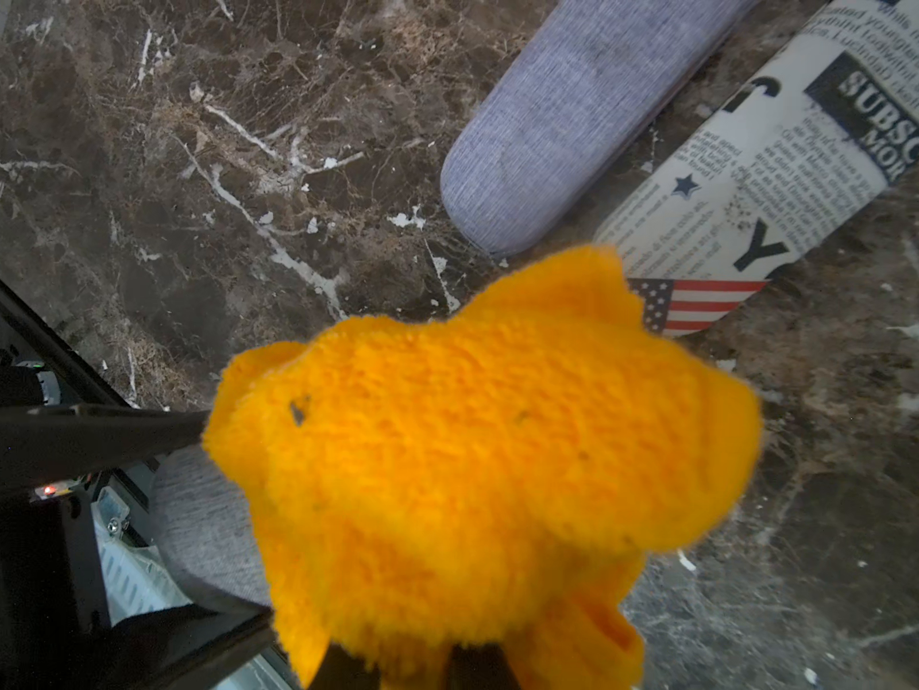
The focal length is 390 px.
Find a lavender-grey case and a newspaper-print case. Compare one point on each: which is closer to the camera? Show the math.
Lavender-grey case: pixel (580, 119), depth: about 16.6 cm
Newspaper-print case: pixel (759, 197), depth: about 14.4 cm
Compare the depths: 14.4 < 16.6
Answer: newspaper-print case
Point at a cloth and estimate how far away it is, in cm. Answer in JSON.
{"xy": [460, 478], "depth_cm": 5.9}
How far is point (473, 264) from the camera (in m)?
0.217
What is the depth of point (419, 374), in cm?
6.4
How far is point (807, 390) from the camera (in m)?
0.165
